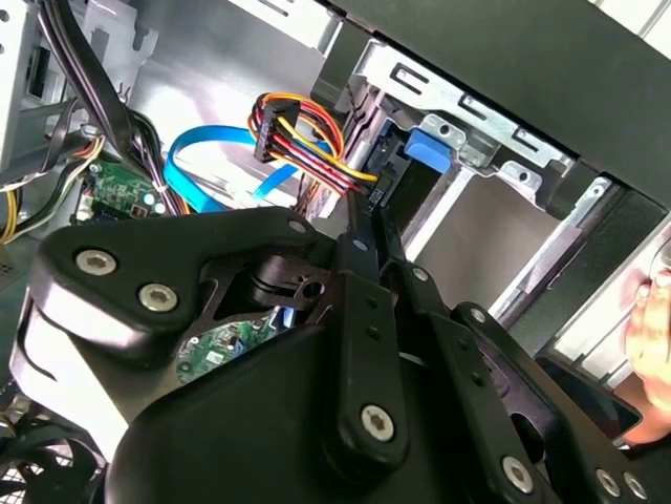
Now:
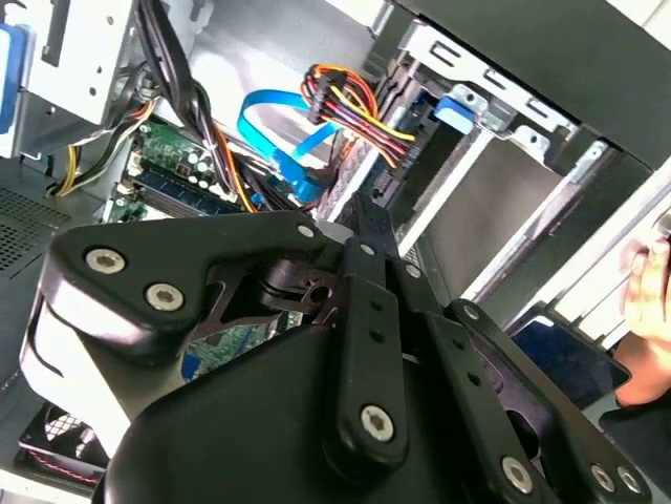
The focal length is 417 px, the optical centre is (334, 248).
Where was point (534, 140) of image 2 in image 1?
[523, 177]
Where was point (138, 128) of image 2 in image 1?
[88, 168]
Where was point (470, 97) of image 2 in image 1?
[444, 128]
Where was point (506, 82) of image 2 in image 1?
[487, 110]
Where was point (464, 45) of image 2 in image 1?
[433, 68]
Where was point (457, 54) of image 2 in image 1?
[425, 78]
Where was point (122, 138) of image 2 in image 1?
[70, 178]
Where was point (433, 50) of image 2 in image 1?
[395, 75]
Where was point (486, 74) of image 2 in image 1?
[462, 101]
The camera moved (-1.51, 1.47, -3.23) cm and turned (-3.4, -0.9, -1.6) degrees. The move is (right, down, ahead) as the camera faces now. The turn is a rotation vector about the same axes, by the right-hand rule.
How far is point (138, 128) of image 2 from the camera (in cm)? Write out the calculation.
In image 1: (88, 168)
Lens distortion: small
Without the rotation = (88, 168) rotated by (3.4, 0.9, 1.6) degrees = (96, 136)
Disparity in x = 96 - 138 = -42 px
Pixels from centre = 96 - 334 = -238 px
Depth = (focal length * move right - pixels from centre * move ahead) / disparity = (417 * (-1.51) - (-238) * (-3.23)) / (-42) = (-629.67 - 768.74) / (-42) = -1398.41 / (-42) = 33.3 cm
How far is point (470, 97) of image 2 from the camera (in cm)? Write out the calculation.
In image 1: (444, 128)
Lens distortion: small
Without the rotation = (444, 128) rotated by (3.4, 0.9, 1.6) degrees = (457, 103)
Disparity in x = 457 - 470 = -13 px
Pixels from centre = 457 - 334 = 123 px
Depth = (focal length * move right - pixels from centre * move ahead) / disparity = (417 * (-1.51) - 123 * (-3.23)) / (-13) = (-629.67 - (-397.29)) / (-13) = -232.38 / (-13) = 17.9 cm
